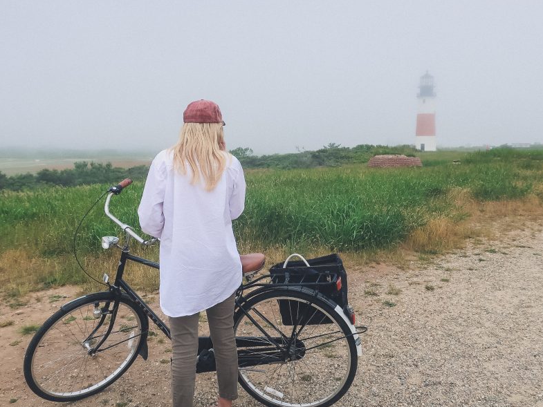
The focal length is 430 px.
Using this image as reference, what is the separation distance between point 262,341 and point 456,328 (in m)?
2.65

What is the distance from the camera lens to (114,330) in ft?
11.7

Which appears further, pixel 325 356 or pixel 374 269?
pixel 374 269

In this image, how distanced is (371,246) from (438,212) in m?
3.00

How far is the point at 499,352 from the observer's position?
416 cm

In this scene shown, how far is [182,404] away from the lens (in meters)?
2.67

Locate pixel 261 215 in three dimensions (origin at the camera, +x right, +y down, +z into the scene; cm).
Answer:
(-18, 22, 806)

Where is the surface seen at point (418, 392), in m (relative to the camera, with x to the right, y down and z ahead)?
(1.21, 1.55, 3.52)

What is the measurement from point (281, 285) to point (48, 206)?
30.9 feet

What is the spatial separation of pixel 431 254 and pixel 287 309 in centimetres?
537

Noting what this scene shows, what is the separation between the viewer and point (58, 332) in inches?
124

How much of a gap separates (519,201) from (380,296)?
8057 mm

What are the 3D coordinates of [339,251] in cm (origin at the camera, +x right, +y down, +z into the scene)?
(118, 84, 741)

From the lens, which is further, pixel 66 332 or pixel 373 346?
pixel 373 346

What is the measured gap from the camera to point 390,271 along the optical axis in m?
6.72

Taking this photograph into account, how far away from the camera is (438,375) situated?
3765mm

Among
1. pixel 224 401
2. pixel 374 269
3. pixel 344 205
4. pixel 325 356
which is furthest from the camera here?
pixel 344 205

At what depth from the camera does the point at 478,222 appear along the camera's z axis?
10127 millimetres

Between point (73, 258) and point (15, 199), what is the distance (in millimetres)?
6197

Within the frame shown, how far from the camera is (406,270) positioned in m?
6.76

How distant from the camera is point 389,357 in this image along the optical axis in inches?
162

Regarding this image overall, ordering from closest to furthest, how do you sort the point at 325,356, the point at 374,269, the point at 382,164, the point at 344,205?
the point at 325,356, the point at 374,269, the point at 344,205, the point at 382,164

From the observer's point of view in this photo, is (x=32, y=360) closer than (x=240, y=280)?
No
